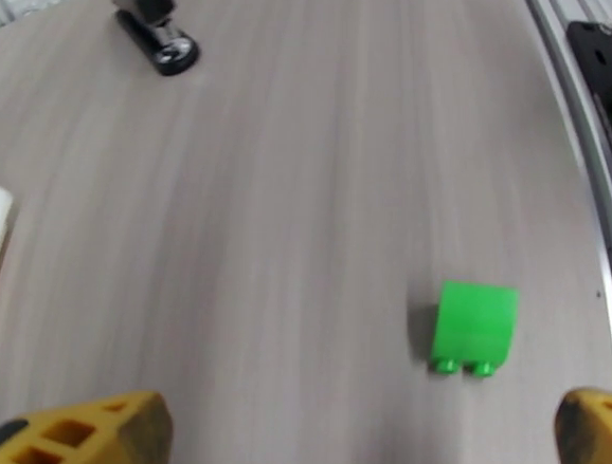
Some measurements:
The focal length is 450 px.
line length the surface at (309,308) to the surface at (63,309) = 15.0 cm
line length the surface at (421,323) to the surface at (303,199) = 8.8 cm
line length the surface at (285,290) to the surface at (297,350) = 3.0 cm
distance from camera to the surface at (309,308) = 20.4 cm
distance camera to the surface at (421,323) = 19.0 cm
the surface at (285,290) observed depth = 21.0 cm
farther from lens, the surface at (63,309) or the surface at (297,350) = The surface at (63,309)
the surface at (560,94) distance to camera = 23.7 cm
